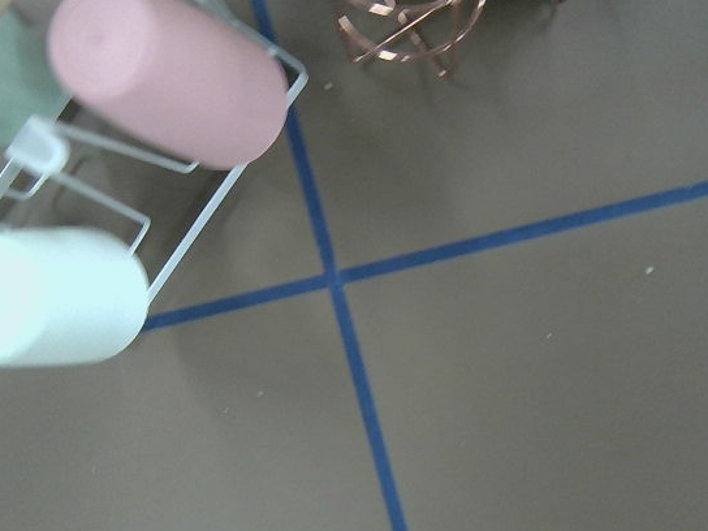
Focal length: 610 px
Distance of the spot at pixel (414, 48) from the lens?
approximately 392 millimetres
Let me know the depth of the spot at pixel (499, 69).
approximately 387 millimetres
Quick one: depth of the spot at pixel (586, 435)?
approximately 375 millimetres
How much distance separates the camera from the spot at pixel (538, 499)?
approximately 376 millimetres
